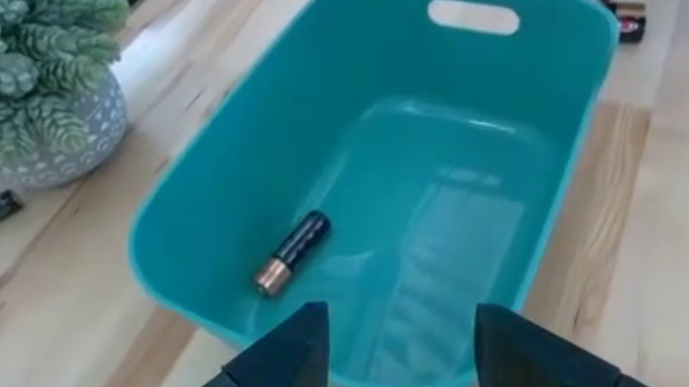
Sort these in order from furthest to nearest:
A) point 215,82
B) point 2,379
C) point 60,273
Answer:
point 215,82 > point 60,273 > point 2,379

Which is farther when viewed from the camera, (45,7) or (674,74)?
(674,74)

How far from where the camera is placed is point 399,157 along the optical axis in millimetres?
313

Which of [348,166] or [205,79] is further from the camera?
[205,79]

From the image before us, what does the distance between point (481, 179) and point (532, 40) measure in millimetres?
73

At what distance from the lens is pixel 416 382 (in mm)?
230

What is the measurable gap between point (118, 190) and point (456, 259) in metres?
0.209

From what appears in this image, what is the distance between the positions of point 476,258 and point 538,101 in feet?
0.302

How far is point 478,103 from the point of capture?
12.35 inches

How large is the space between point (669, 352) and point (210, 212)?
0.204 metres

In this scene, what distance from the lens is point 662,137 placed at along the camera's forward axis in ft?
0.975

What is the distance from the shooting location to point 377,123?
13.00 inches

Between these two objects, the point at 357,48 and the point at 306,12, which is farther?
the point at 357,48

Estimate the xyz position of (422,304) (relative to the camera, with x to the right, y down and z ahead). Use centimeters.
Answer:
(3.6, 5.2, 25.4)

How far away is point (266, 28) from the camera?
0.425 metres

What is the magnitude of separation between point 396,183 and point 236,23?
0.705 ft

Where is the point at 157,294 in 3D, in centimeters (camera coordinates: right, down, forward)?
(-6.3, 3.4, 18.4)

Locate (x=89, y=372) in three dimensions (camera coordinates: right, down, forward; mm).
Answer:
(-124, 87, 263)

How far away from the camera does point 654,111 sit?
0.310m

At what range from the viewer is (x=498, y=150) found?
0.998 ft

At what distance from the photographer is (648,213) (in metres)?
0.268

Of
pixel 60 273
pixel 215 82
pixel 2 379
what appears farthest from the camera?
pixel 215 82

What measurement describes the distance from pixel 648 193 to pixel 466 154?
0.094 metres
